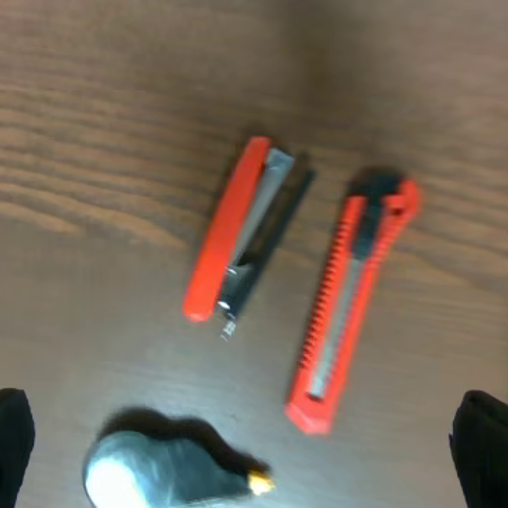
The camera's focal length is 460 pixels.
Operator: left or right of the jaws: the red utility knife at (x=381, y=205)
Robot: Right, judging by the image.
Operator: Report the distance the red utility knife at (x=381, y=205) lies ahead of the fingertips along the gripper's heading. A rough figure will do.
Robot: It's 17 cm.
